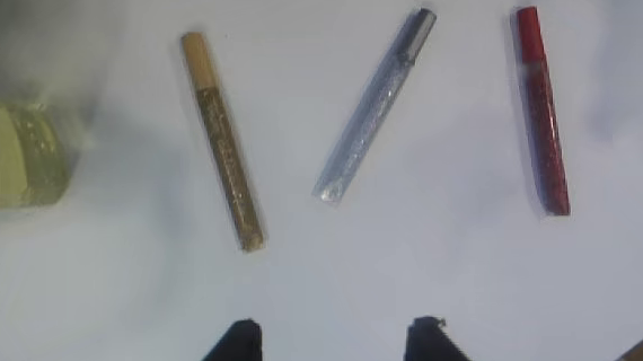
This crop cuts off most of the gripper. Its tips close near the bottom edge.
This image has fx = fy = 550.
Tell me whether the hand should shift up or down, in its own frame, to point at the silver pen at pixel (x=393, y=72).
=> Up
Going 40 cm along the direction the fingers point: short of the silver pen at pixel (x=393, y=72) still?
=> Nope
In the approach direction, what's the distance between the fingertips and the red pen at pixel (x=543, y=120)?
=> 24.5 cm
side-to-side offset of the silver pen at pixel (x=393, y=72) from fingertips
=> 3.8 cm to the right
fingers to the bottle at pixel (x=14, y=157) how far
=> 20.5 cm
